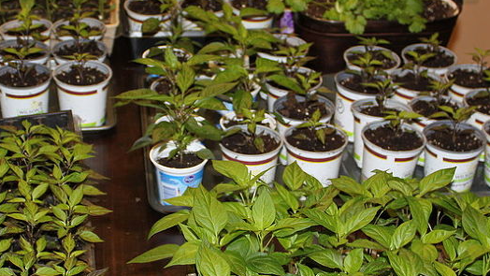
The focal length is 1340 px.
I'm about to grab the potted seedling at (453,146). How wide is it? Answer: 0.08 meters.
